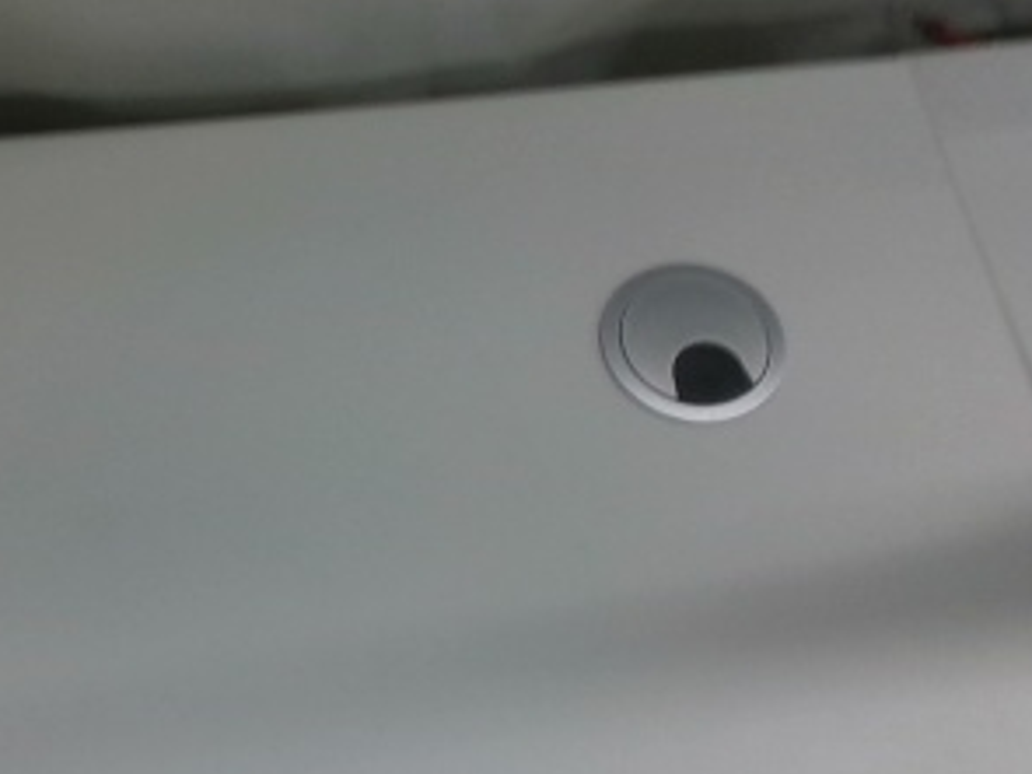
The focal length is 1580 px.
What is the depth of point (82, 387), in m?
0.474
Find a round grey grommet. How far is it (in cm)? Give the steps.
Location: (690, 327)
Edge pixels: (603, 344), (781, 344)
Size in the image = 781 - 603 = 178 px
True size: about 5.6 cm
Depth = focal length * true size / size in the image = 1580 * 5.6 / 178 = 49.7 cm
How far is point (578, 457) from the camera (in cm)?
47.2
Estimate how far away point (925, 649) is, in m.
0.450
